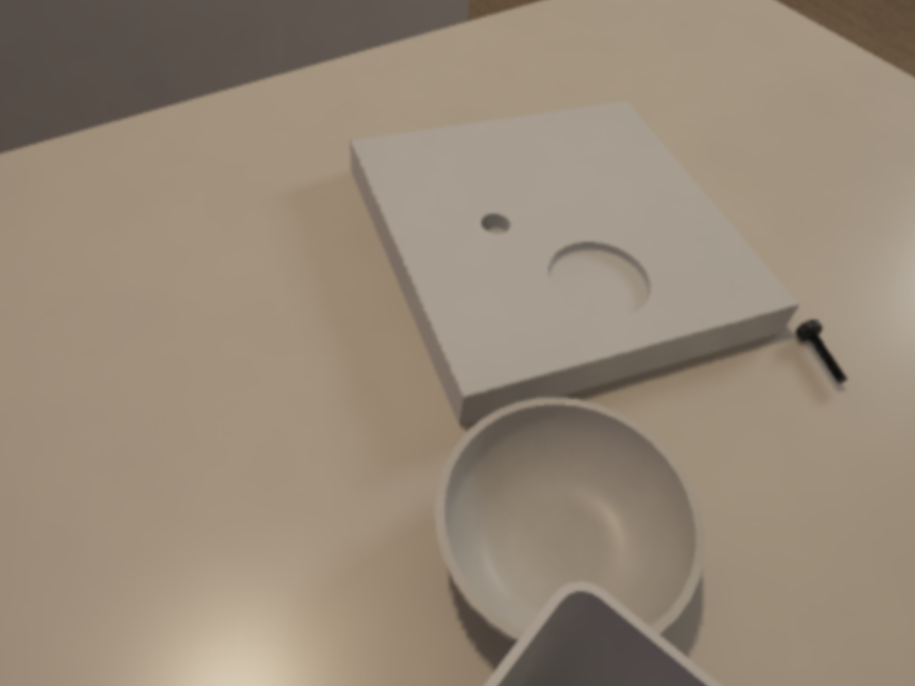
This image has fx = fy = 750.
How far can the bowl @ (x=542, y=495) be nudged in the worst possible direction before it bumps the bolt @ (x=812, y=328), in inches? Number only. 4.4
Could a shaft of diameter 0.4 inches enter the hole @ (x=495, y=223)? Yes.
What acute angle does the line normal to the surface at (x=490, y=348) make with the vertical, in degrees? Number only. 0
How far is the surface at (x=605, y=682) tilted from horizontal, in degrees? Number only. 90
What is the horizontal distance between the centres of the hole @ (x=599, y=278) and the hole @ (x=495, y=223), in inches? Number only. 2.2
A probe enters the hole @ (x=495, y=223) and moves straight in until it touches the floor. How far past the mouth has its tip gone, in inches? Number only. 0.3
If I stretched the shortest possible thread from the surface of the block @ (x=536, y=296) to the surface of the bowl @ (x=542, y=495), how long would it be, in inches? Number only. 0.6
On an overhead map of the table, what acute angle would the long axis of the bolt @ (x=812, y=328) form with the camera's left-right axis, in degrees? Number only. 77
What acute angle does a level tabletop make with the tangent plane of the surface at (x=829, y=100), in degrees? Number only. 0
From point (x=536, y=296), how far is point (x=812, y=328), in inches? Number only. 5.2
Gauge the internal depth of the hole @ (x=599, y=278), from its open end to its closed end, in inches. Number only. 0.2
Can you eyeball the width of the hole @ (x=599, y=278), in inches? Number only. 1.9
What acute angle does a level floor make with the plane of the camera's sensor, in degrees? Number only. 38
